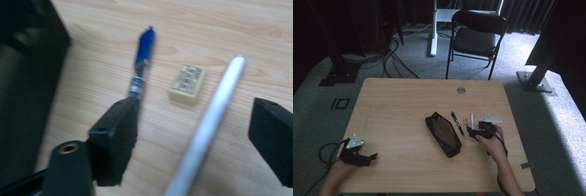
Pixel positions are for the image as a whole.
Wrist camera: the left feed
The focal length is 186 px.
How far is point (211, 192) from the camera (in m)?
0.12
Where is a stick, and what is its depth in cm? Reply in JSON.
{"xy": [207, 128], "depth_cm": 13.0}
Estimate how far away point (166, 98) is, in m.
0.16
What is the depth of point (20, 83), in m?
0.12
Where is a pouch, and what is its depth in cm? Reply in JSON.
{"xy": [20, 85], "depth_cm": 12.1}
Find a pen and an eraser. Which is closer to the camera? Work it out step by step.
Pen: pixel (141, 60), depth: about 17.1 cm
Eraser: pixel (187, 84), depth: about 14.9 cm
Depths: 14.9 < 17.1
Closer to the camera: eraser
